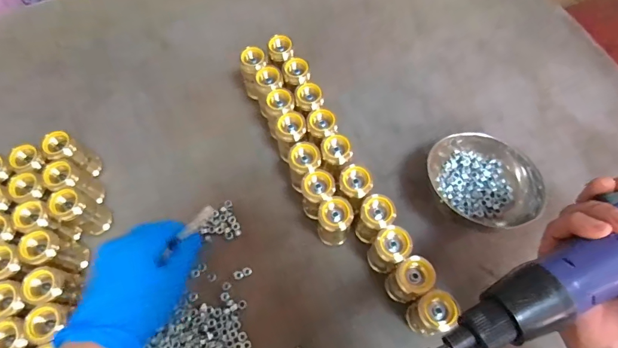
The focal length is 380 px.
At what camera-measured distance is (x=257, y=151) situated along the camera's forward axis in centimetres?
42.9

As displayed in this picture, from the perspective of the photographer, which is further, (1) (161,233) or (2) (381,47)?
(2) (381,47)

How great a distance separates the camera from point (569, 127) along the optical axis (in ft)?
1.40

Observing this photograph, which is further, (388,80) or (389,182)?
(388,80)

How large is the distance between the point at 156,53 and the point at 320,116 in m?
0.24

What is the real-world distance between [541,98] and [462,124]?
99 mm

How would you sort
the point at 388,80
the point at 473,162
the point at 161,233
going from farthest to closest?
the point at 388,80, the point at 473,162, the point at 161,233

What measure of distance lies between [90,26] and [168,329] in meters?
0.38

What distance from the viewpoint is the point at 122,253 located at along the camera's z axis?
11.57 inches

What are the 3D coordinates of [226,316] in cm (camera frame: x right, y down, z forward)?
(-7.9, 13.5, 36.2)

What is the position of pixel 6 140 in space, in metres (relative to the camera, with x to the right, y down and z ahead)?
(-0.359, -0.040, 0.452)

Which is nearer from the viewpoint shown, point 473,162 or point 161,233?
point 161,233

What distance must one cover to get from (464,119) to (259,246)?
27.1 centimetres

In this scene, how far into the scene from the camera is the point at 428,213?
39.8cm

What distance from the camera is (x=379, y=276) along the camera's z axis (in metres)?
0.37

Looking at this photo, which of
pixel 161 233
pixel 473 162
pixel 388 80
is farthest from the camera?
pixel 388 80

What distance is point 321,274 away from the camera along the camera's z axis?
1.220 feet

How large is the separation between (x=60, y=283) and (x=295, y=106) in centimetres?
27.1

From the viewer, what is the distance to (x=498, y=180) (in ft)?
1.30

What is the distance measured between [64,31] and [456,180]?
50.2cm

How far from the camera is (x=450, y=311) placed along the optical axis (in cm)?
31.0

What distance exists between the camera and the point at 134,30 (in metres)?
0.48

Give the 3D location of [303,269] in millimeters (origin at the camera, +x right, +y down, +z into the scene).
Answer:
(-5, 94, 374)
